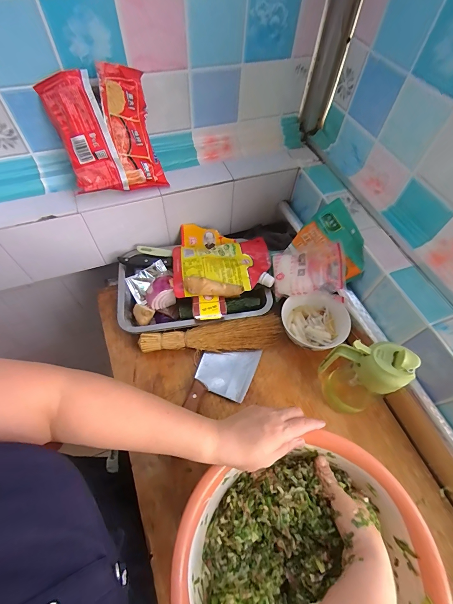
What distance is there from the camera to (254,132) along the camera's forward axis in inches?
24.38

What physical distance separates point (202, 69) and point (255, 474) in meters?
0.66

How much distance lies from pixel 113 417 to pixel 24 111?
0.51 m

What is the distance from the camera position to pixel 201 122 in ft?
1.89

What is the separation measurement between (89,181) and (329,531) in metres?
0.63

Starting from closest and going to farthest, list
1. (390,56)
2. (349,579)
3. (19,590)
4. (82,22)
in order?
(19,590) < (349,579) < (82,22) < (390,56)

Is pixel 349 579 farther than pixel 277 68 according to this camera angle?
No

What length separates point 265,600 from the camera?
0.33 meters

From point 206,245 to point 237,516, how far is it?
1.598ft

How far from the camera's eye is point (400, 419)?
1.618 ft

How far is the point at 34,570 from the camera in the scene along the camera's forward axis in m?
0.19

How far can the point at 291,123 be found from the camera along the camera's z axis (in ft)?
2.07

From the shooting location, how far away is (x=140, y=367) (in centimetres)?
54.0

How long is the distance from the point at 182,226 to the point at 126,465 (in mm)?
502

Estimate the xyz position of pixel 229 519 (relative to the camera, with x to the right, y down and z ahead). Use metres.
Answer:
(0.004, 0.288, 0.380)

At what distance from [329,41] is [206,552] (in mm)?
828

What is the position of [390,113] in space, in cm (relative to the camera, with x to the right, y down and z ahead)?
(27.5, -31.5, 48.1)

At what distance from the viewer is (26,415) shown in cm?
26.4

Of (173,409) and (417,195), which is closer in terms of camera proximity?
(173,409)

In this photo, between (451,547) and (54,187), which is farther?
(54,187)

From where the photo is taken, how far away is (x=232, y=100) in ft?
1.84

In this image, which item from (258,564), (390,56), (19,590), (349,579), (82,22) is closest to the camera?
(19,590)

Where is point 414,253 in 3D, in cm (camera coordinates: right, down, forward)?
(31.6, -8.1, 48.4)
